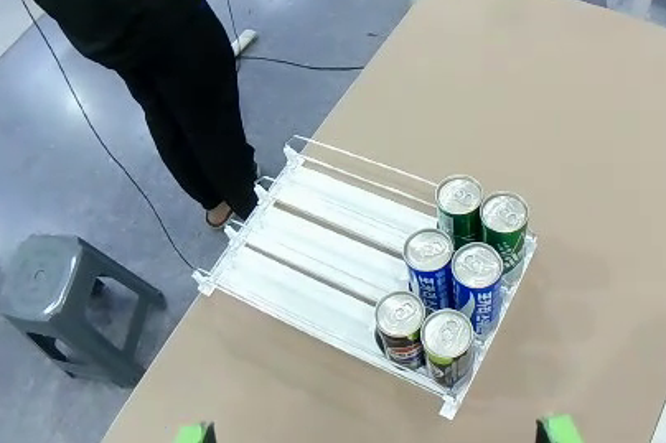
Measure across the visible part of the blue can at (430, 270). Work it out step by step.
True size: about 4.2 cm
Edges: (409, 270), (450, 270)
Size in the image = 450 - 409 = 41 px
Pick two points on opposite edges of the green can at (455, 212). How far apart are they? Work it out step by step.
True size: about 4.4 cm
Edges: (437, 212), (478, 212)
Size in the image = 478 - 437 = 41 px
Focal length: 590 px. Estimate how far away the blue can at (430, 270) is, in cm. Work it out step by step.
Distance from the camera = focal length * true size / size in the image = 590 * 4.2 / 41 = 60.4 cm
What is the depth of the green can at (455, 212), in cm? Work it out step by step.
Distance from the camera = focal length * true size / size in the image = 590 * 4.4 / 41 = 63.3 cm
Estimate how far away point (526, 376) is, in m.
0.67
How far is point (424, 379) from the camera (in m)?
0.67
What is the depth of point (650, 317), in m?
0.68
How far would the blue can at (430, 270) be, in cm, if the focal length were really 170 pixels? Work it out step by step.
Distance from the camera = focal length * true size / size in the image = 170 * 4.2 / 41 = 17.4 cm
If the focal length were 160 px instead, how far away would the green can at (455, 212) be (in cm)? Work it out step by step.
Distance from the camera = focal length * true size / size in the image = 160 * 4.4 / 41 = 17.2 cm
